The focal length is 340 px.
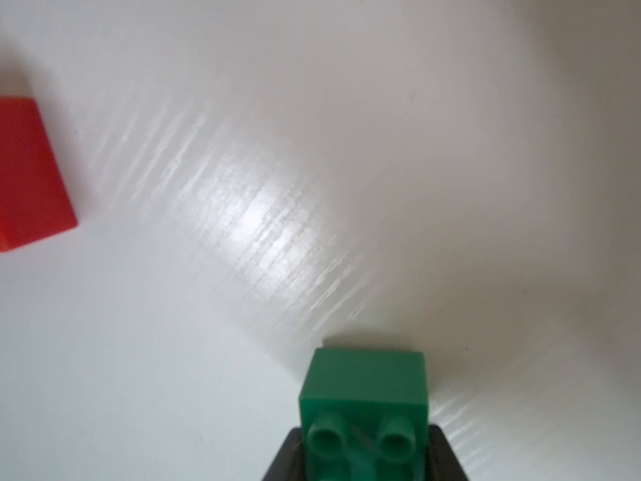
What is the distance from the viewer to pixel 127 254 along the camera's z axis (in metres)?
0.10

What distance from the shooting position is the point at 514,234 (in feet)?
0.28

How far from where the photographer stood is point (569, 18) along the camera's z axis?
0.07 m

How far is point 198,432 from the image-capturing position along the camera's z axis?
117 mm

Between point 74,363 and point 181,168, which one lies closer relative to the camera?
point 181,168

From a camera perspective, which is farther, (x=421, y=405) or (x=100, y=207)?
(x=100, y=207)

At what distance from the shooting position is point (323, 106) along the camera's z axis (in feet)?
0.27

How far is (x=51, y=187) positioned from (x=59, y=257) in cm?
1.9

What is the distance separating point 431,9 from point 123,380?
0.13 meters

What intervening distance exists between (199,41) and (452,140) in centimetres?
6.1

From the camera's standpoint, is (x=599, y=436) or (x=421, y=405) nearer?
(x=421, y=405)

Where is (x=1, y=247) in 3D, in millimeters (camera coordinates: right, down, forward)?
(-73, 2, 88)

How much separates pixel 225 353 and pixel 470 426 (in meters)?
0.08

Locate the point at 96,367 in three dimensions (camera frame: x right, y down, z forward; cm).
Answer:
(-6.9, 3.8, 11.3)

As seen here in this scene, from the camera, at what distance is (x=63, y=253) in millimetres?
103

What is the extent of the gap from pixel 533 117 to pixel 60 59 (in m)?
0.11

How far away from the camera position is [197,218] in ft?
0.31

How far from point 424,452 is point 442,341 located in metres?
0.03

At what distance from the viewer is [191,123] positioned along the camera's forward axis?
3.43 inches

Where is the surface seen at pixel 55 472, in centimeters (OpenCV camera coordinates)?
(-9.6, 7.9, 13.2)

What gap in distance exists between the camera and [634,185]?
7.6cm
